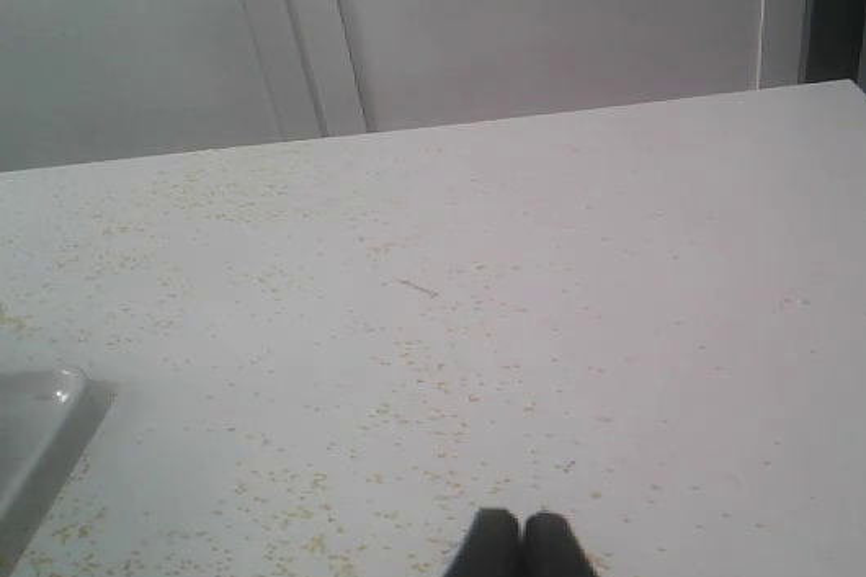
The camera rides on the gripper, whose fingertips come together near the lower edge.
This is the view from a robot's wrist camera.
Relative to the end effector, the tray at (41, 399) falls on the left.
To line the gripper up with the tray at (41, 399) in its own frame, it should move 9.5 inches left and 3.7 inches down.
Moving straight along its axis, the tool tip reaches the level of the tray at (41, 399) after 11.3 inches.
